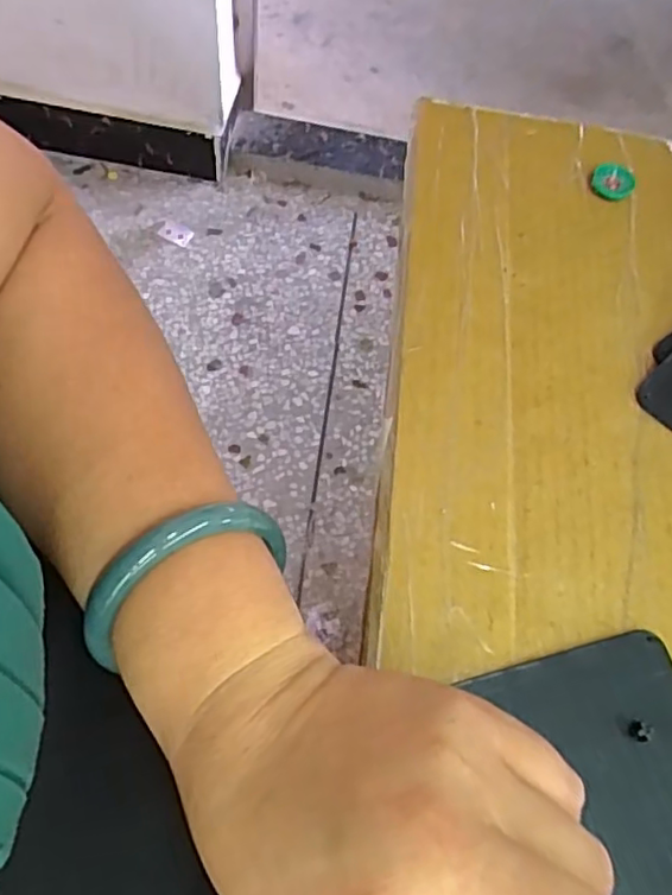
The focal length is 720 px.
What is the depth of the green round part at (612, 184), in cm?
34.7
